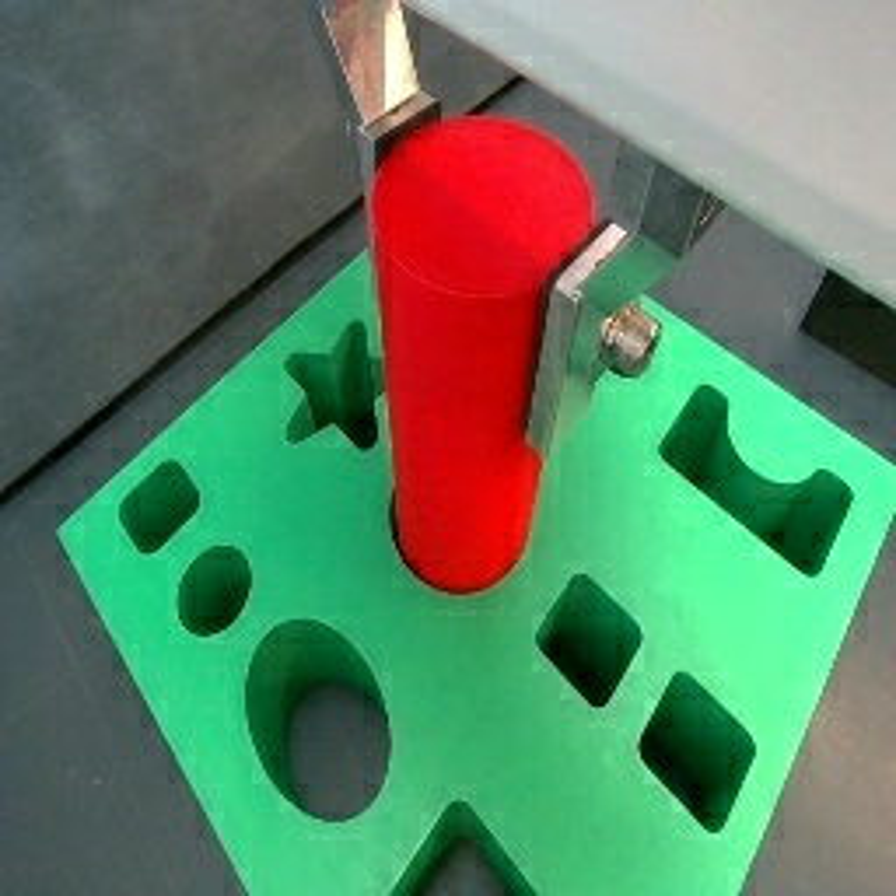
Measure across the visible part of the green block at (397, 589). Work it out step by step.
Actual size ≈ 27.3 cm
Opposite edges: (66, 540), (834, 654)
Apparent size = √((834 − 66)² + (654 − 540)²) = 776 px
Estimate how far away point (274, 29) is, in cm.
33.7
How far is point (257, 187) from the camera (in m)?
0.341
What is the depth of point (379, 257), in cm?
12.5
